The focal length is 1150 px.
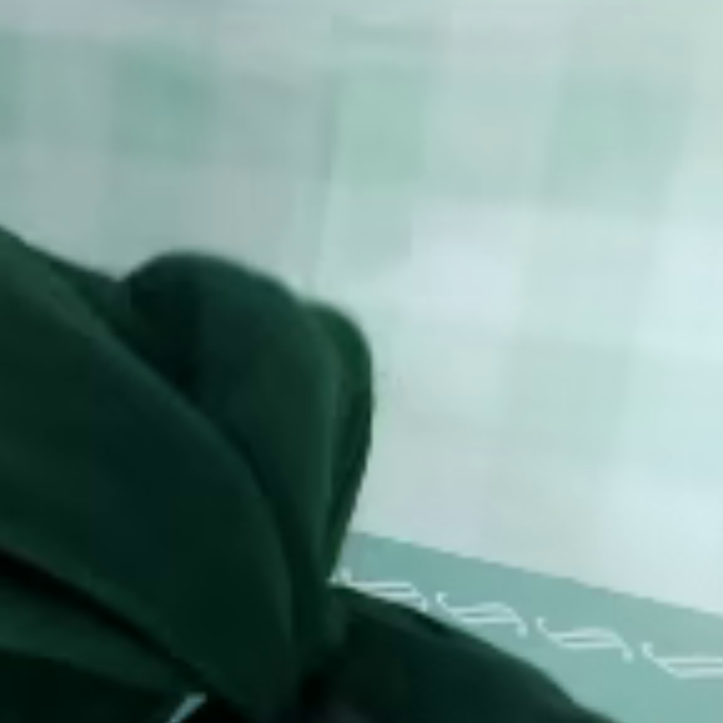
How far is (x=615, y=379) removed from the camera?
39.5 centimetres

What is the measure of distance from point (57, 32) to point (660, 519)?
283mm

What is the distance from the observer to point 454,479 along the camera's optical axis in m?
0.414

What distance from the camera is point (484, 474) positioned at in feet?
1.347

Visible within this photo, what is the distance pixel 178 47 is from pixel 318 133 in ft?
0.208

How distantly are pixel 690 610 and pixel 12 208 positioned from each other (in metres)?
0.294

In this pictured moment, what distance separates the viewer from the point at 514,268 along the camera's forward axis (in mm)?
401

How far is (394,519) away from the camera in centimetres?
42.2

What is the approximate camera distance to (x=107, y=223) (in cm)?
44.2

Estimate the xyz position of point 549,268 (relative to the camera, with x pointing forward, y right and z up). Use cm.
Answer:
(39.8, 6.2, 3.1)

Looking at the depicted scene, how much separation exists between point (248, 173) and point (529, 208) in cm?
10.2

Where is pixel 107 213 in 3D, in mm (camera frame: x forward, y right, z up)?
(442, -97, 57)

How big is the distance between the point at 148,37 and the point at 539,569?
240 mm

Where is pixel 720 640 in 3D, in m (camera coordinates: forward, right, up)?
(0.393, 0.121, -0.094)

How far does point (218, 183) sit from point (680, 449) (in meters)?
0.188

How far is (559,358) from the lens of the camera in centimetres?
39.9

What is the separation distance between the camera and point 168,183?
43.3cm

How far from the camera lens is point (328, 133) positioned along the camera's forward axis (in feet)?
1.363
